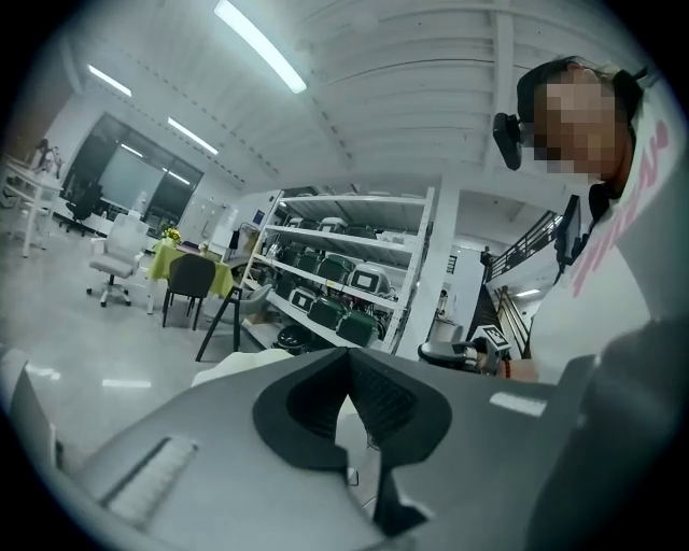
Point to any seat, then give the depth in feet. Answer 'missing' if you can't see it.
(x=231, y=366), 2 feet
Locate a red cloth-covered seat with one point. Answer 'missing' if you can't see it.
missing
